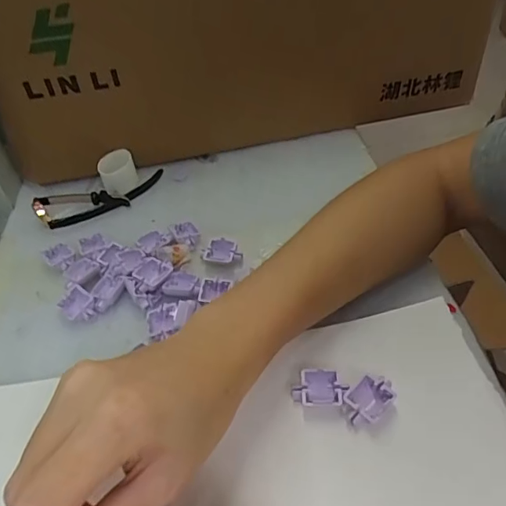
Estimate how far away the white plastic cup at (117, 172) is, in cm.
40.0
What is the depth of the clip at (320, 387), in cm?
25.0
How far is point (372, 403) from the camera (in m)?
0.238
